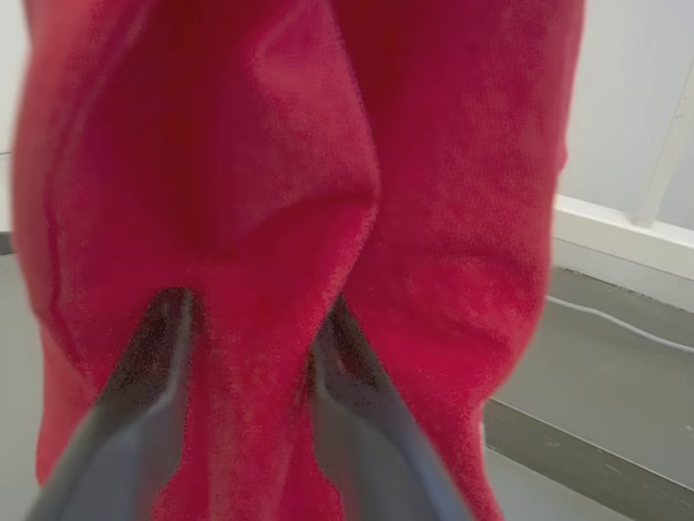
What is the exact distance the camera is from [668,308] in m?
0.94

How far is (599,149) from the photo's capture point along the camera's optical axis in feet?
3.13

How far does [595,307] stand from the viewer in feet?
3.03

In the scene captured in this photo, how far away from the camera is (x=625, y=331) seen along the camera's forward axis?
883 mm

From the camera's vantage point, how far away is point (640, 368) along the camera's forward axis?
0.82m

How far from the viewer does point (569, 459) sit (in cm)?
72.3

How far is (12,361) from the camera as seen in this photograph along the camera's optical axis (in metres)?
0.77

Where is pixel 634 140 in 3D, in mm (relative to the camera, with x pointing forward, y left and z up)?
(926, -390, 166)

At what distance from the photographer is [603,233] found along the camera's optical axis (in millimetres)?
739

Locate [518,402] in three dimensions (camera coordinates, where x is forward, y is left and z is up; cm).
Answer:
(73.9, -19.0, -16.3)

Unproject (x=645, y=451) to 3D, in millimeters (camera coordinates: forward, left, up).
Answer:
(699, -305, -200)

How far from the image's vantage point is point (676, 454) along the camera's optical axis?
70.2 centimetres
